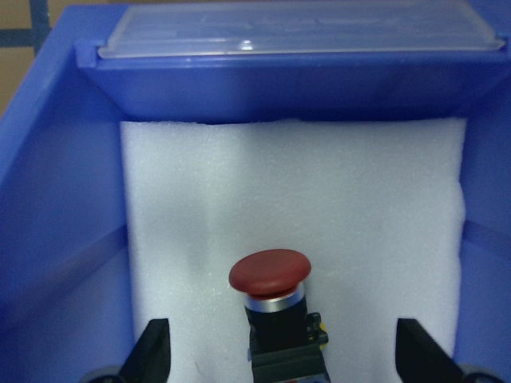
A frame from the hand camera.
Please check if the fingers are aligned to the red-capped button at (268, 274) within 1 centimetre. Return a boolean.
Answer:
False
